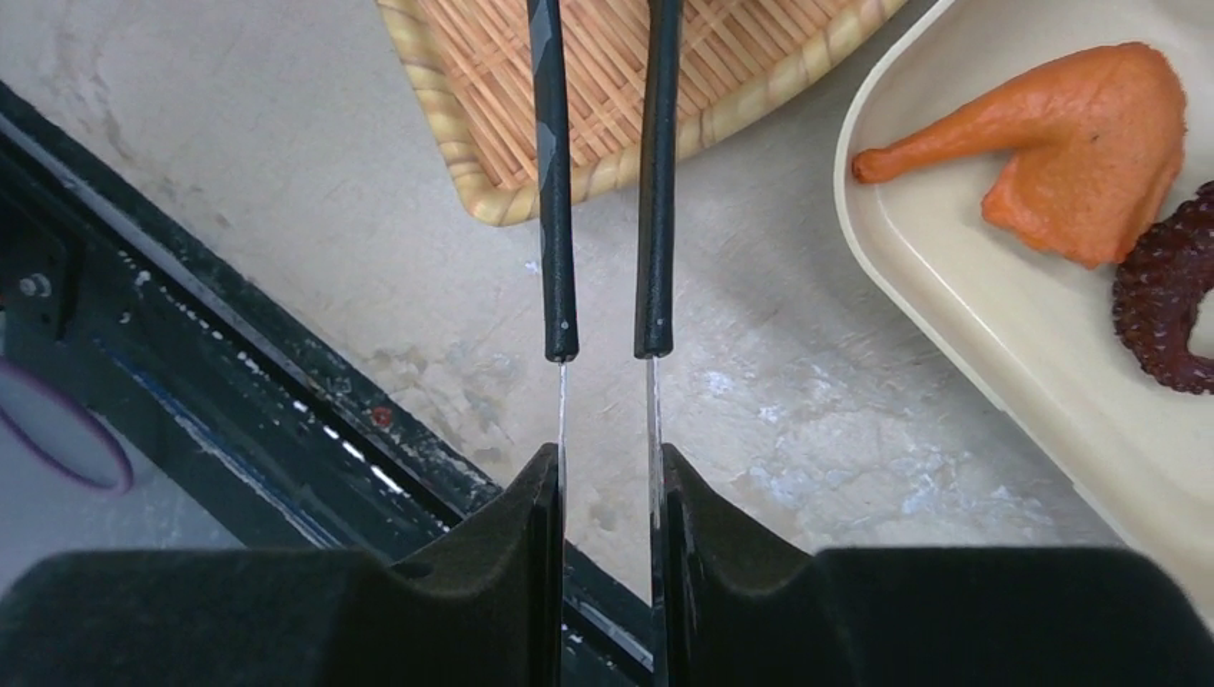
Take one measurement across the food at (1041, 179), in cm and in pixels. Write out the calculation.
Actual span ~ 4.9 cm
Edges: (997, 87), (1082, 264)
Span in pixels = sqrt((1082 - 997)**2 + (264 - 87)**2) = 196 px
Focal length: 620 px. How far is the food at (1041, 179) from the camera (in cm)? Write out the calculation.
Depth = focal length * actual span / span in pixels = 620 * 4.9 / 196 = 15.5 cm
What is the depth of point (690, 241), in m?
0.212
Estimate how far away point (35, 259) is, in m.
0.329
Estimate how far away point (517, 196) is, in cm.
18.4
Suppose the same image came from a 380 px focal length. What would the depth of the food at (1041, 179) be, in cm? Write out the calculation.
Depth = focal length * actual span / span in pixels = 380 * 4.9 / 196 = 9.5 cm
